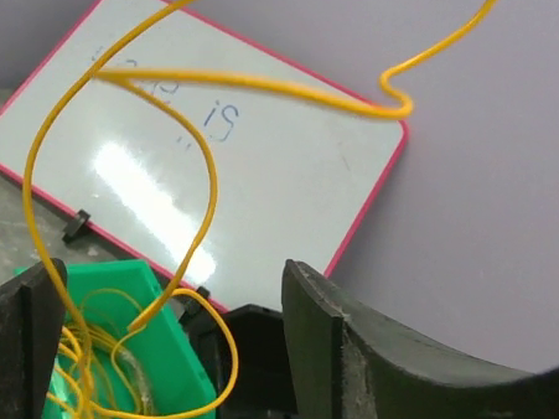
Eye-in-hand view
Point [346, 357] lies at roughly 4 inches from the camera.
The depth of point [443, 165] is 25 inches.
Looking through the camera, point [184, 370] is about 17 inches away.
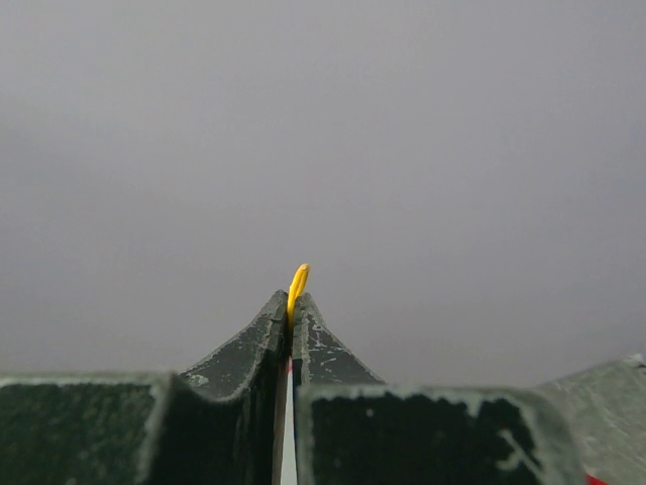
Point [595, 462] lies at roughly 30 inches from the camera.
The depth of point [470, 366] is 34 inches.
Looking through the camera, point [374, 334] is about 31 inches away.
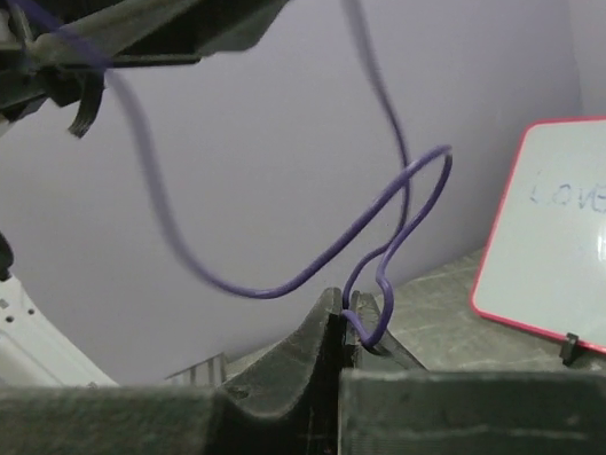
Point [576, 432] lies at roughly 1 inch from the camera.
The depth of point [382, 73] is 28 inches.
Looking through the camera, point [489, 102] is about 30 inches away.
